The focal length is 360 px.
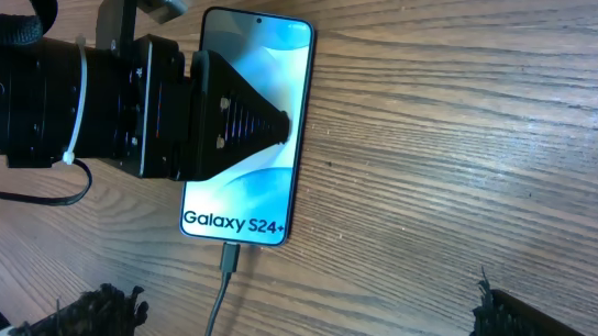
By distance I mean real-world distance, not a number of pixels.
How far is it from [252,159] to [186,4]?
10.4 cm

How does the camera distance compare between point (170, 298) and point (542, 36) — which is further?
point (170, 298)

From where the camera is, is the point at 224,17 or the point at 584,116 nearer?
the point at 584,116

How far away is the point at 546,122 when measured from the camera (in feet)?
0.57

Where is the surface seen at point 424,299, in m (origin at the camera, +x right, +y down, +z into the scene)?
(0.074, 0.077, 0.204)

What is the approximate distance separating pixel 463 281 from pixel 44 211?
0.54 metres

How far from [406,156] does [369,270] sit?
0.248 ft

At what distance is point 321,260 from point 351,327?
4.7 centimetres

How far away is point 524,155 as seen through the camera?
0.18 metres

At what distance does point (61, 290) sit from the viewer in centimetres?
46.8

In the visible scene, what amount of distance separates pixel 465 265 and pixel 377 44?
14.2 centimetres

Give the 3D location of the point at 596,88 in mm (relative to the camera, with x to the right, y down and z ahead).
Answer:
(139, -37, 162)

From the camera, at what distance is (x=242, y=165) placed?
0.834 ft

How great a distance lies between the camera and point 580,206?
0.538ft

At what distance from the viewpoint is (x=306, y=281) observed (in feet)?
0.82

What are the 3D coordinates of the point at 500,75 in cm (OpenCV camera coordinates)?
(10.6, -4.9, 18.5)

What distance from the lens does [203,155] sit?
185 mm

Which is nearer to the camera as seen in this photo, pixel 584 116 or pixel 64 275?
pixel 584 116

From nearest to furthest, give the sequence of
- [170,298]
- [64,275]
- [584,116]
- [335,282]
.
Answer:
[584,116] → [335,282] → [170,298] → [64,275]

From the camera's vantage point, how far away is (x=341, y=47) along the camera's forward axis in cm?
24.0

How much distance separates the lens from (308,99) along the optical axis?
0.832 feet

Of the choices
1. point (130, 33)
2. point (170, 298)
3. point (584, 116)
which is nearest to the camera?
point (584, 116)

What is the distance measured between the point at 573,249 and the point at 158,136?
0.672 ft
